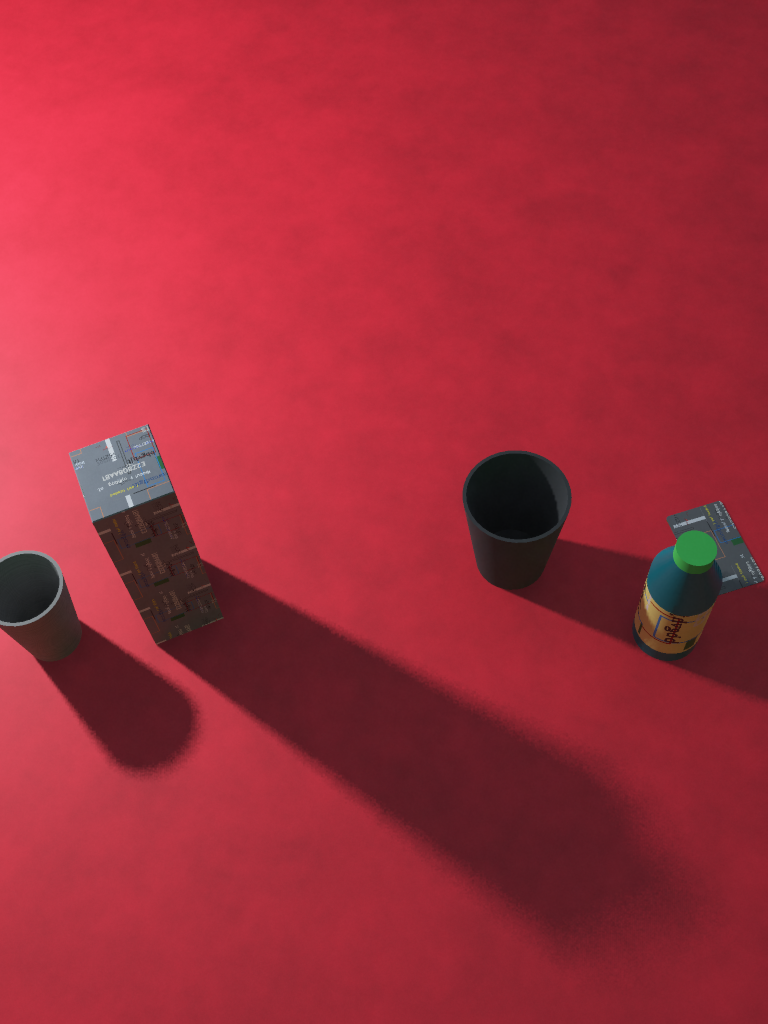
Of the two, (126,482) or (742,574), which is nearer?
(126,482)

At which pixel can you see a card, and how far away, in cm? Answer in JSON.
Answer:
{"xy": [727, 542], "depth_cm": 101.2}

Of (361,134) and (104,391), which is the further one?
(361,134)

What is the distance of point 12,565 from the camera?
0.94m

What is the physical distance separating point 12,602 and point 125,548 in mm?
171

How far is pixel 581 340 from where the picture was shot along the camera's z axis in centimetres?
113.7

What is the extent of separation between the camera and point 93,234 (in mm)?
1245

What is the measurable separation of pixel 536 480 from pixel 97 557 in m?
0.40

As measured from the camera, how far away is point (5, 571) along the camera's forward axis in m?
0.94

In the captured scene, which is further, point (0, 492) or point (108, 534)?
point (0, 492)

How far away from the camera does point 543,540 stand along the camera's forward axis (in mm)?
909

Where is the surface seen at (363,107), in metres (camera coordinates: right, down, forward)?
(-0.024, -0.467, 1.329)

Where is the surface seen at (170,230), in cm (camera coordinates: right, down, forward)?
(-23.1, -30.4, 124.2)

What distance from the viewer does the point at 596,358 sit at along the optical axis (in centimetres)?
112.5

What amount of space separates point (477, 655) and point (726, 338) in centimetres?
42.1

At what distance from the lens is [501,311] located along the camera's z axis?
3.811 feet

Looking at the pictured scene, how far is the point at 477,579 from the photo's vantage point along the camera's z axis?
3.302 feet

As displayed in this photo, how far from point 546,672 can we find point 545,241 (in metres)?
0.49

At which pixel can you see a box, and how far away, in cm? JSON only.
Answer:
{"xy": [146, 532], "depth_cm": 84.7}
